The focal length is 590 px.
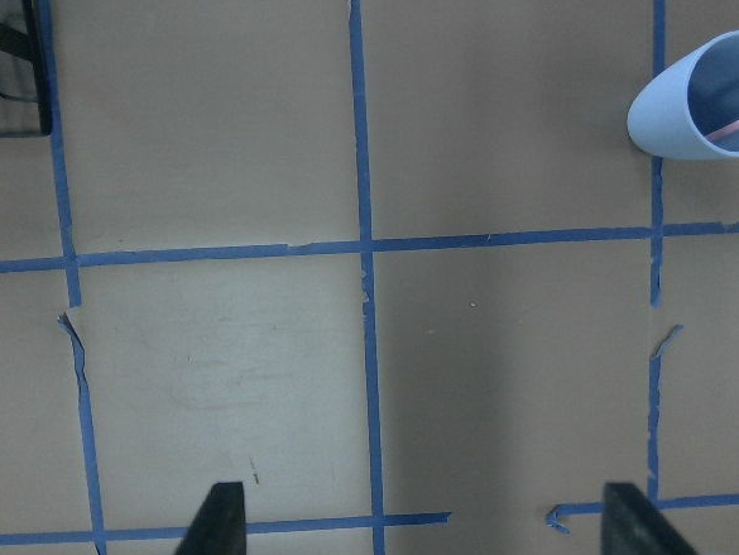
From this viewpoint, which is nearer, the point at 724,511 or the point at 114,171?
the point at 114,171

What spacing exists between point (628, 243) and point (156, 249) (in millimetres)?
388

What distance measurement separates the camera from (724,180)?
1.578ft

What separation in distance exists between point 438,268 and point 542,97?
15.9cm

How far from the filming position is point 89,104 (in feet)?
1.528

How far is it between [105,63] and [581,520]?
1.799 feet

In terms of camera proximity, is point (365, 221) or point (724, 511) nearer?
point (365, 221)

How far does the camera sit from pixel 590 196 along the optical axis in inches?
18.90

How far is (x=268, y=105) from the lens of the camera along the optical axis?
0.468m

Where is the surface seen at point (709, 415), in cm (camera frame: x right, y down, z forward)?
(29.3, 11.9, 50.1)

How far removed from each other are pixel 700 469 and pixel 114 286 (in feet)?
1.717

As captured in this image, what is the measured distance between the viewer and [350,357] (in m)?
0.491

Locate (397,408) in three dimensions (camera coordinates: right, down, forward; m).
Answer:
(0.024, 0.112, 0.496)

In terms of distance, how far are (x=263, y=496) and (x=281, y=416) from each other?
73 mm

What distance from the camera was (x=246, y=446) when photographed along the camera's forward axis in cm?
49.7

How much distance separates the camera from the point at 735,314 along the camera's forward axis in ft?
1.614

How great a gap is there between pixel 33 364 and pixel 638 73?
54.8 cm

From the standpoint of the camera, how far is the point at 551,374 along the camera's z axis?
495 millimetres

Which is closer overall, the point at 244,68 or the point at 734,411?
the point at 244,68

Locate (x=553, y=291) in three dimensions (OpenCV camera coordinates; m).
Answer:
(0.154, 0.012, 0.487)

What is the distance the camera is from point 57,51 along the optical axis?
0.461m
